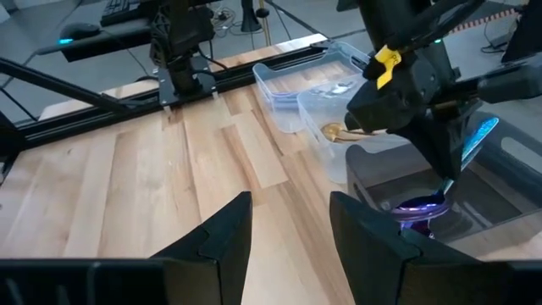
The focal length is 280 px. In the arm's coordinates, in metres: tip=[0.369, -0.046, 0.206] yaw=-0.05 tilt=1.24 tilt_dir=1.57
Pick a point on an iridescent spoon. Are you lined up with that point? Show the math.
Iridescent spoon: pixel (424, 207)
Spot straight below the gripper: below the picture
Gap right in the picture ≈ 0.120 m
Gap up in the picture ≈ 0.096 m
Picture right, in the arm's axes = (cos(yaw), sin(yaw)) = (cos(-0.05), sin(-0.05)) = (0.999, -0.050)
Picture up, in the arm's axes = (-sin(yaw), cos(yaw)) = (0.050, 0.999)
Move = gap right · picture right + gap up · picture up = 0.120 · (0.999, -0.050) + 0.096 · (0.050, 0.999) = (0.125, 0.090) m
Goal = tip + move = (0.369, -0.046) + (0.125, 0.090) = (0.494, 0.044) m
Length of the move = √(0.125² + 0.090²) = 0.154 m
Lined up (within 0.02 m)? 0.154 ≥ 0.02, so no
